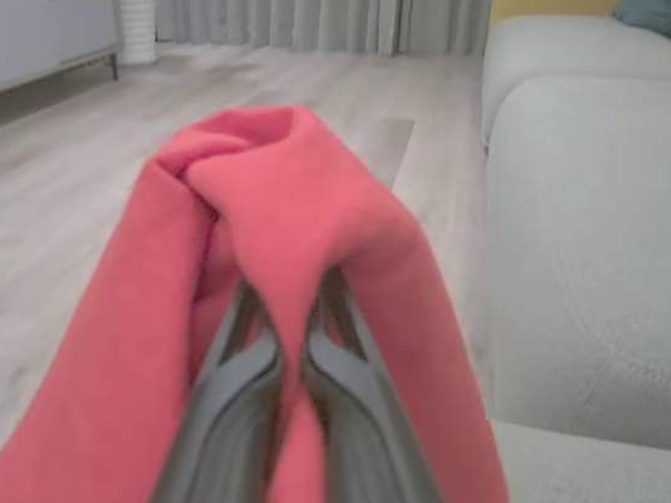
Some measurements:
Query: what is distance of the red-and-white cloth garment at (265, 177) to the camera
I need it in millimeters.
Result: 100 mm
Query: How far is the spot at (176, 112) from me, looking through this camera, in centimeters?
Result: 235.7 cm
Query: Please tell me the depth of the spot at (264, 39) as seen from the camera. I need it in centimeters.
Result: 372.2 cm
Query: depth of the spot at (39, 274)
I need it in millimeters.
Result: 1260 mm
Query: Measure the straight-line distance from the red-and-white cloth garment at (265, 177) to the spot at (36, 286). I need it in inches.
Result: 50.3 in
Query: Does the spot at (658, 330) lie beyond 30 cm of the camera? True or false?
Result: true
